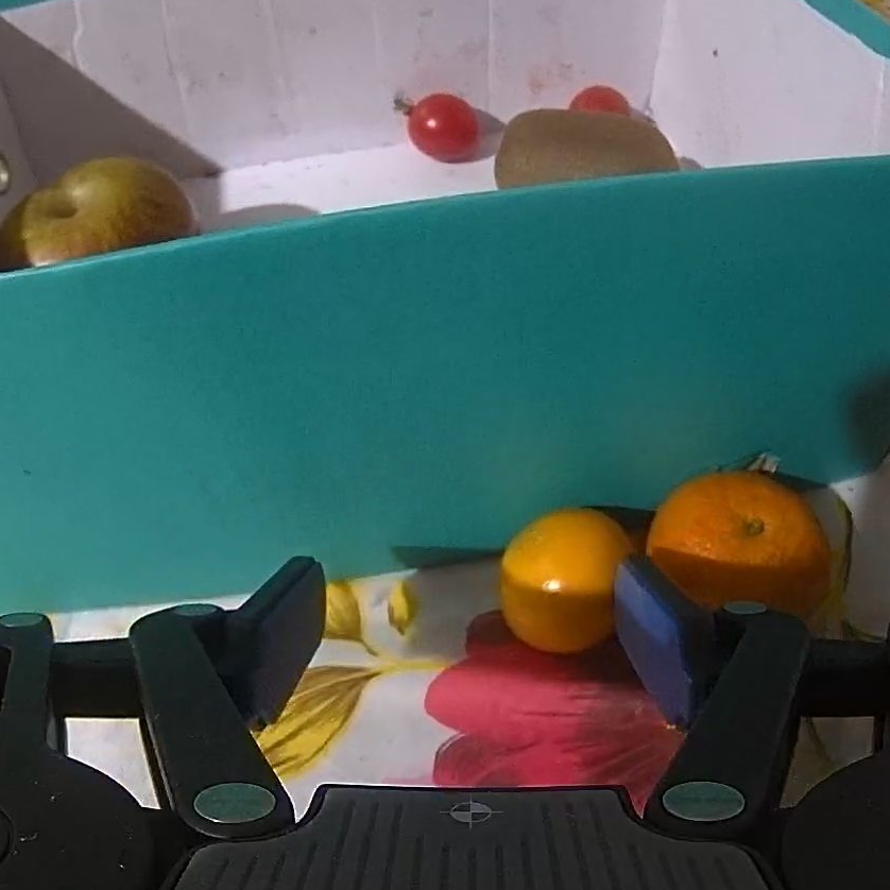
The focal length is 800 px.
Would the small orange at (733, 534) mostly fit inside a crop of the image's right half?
Yes
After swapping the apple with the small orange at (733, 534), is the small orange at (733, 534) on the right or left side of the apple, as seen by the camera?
Left
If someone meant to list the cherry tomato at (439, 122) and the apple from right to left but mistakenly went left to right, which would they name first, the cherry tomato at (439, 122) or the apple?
The apple
